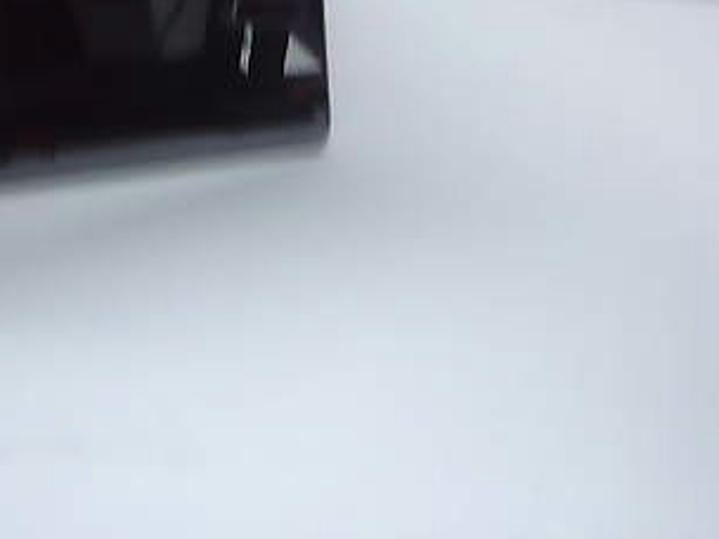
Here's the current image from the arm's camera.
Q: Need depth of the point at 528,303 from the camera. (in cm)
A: It's roughly 30.3 centimeters from the lens.
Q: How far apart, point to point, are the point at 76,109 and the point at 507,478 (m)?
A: I get 0.176 meters.
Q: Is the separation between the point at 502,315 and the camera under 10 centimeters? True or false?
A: false
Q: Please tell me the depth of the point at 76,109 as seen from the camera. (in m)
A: The point at 76,109 sits about 0.334 meters away.
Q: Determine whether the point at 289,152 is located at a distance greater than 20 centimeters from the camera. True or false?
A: true
